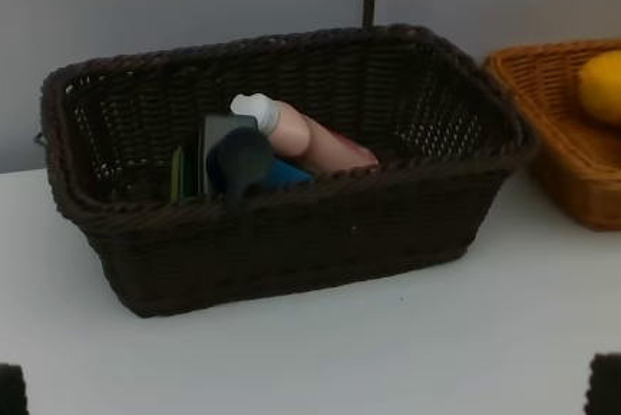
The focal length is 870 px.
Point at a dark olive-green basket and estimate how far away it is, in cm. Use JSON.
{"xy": [287, 243], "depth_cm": 54.1}
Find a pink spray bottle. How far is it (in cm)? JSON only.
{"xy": [310, 132], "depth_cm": 60.4}
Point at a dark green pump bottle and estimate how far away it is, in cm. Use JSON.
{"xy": [237, 158], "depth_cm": 50.0}
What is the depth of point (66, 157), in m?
0.530
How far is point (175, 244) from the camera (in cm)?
51.5
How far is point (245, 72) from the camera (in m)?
0.662
